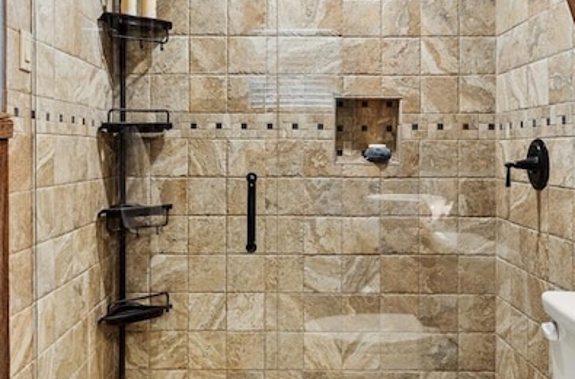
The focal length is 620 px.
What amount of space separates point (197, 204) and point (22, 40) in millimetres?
933

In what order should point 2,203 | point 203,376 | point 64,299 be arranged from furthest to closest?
point 203,376 → point 64,299 → point 2,203

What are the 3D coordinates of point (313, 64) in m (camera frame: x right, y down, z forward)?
(0.10, -0.48, 2.35)

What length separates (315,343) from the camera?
8.00 ft

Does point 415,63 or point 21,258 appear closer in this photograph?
point 21,258

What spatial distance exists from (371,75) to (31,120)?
4.09ft

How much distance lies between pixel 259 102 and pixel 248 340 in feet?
3.10

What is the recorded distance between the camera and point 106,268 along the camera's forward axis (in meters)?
2.44

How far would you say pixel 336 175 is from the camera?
2.39 m

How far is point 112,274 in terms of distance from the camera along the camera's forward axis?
2463 mm

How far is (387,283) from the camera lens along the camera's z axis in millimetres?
2425

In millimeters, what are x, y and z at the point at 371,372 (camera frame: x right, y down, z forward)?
(329, 711, 2444)

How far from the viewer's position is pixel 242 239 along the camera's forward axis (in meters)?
2.44

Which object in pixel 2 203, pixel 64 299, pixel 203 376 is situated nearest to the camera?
pixel 2 203

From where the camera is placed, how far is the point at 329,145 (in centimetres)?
239

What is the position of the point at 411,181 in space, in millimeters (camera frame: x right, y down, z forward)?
(476, -32, 2374)

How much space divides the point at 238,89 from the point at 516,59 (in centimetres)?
106

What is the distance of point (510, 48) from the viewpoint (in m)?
2.30

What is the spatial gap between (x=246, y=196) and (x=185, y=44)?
658 millimetres

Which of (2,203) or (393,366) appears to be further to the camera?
(393,366)

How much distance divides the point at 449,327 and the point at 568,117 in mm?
909

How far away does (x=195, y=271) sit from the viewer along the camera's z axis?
250 centimetres
